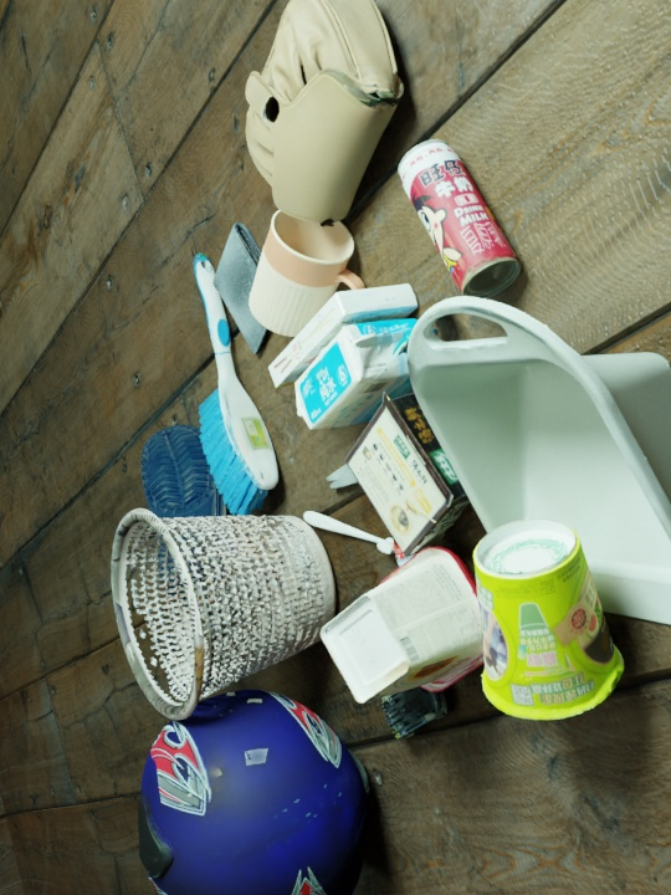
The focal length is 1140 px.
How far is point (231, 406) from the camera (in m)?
1.322
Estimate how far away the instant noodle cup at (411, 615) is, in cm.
101.6
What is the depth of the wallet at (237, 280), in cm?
130.0
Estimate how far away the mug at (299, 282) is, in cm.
113.7
